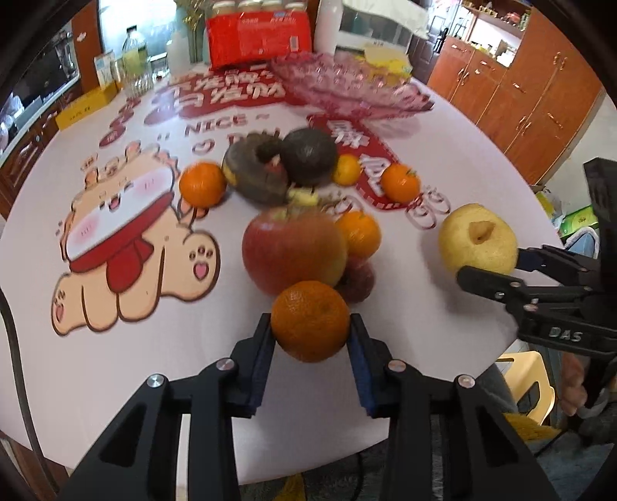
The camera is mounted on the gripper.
Is the point at [200, 355] more in the foreground than the red apple at [292, 251]? (Y/N) N
How far back from the lens is the point at [484, 313]? A rough figure will do. 8 in
Depth order question: does the point at [431, 306] come after the point at [257, 434] going away from the camera? (Y/N) Y
How far from the point at [431, 306] is the red apple at [292, 251]? A rough figure will do. 6 in
